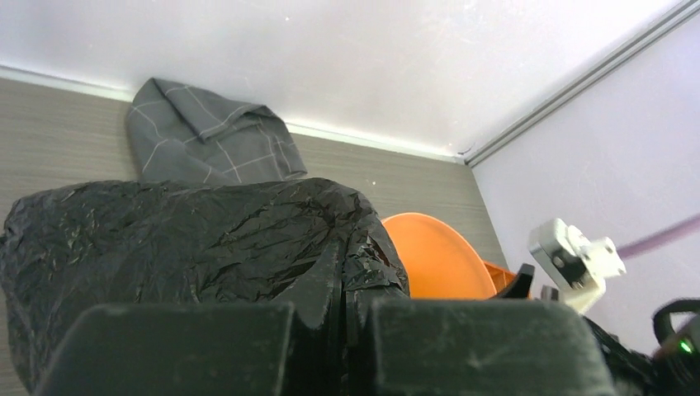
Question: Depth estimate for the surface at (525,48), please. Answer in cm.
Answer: 74 cm

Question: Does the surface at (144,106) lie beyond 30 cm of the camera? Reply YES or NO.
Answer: YES

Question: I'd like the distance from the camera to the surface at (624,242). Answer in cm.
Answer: 77 cm

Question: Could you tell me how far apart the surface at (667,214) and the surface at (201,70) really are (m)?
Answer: 0.95 m

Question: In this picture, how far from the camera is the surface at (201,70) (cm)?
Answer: 64 cm

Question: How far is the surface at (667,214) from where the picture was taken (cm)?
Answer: 71 cm

